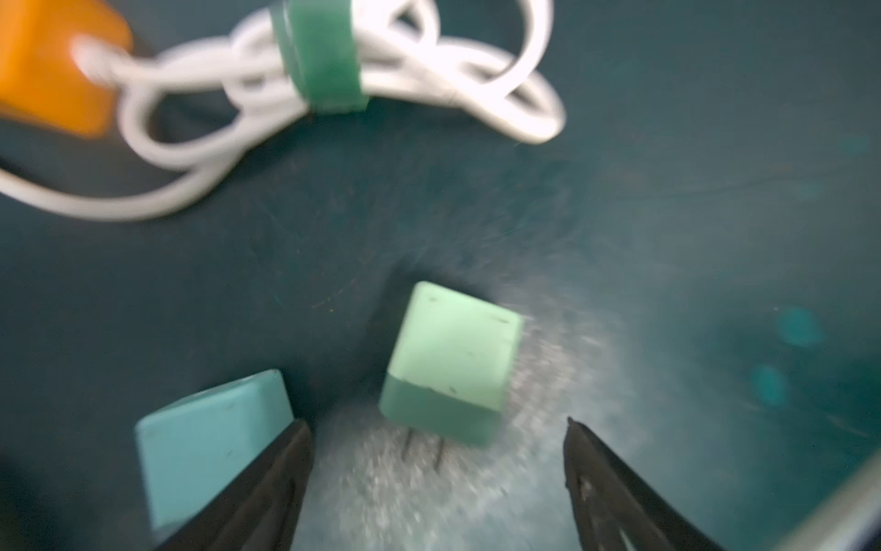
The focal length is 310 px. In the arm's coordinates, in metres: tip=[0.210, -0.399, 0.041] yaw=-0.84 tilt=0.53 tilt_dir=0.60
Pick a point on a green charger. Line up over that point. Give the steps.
Green charger: pixel (453, 363)
Where the gripper would land: (434, 435)
Gap right in the image ~ 0.006 m
Gap up in the image ~ 0.022 m
Image right, in the arm's axes = (cos(yaw), sin(yaw)) = (cos(-0.84), sin(-0.84)) = (0.667, -0.745)
Image up, in the arm's axes = (-sin(yaw), cos(yaw)) = (0.745, 0.667)
Move = gap right * image right + gap up * image up = 0.006 * (0.667, -0.745) + 0.022 * (0.745, 0.667) = (0.020, 0.010) m
Target = tip + move = (0.210, -0.399) + (0.020, 0.010) = (0.230, -0.389) m
Length of the move = sqrt(0.020**2 + 0.010**2) = 0.022 m
Already lined up (within 0.02 m)? 0.022 >= 0.02, so no
